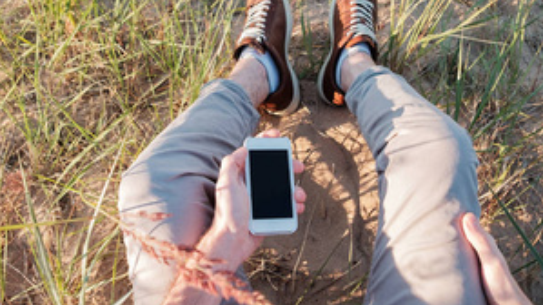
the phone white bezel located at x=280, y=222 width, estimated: 6.0cm
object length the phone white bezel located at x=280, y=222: 12.0cm
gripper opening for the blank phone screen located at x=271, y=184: 5.0cm
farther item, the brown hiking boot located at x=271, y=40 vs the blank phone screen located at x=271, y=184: the brown hiking boot
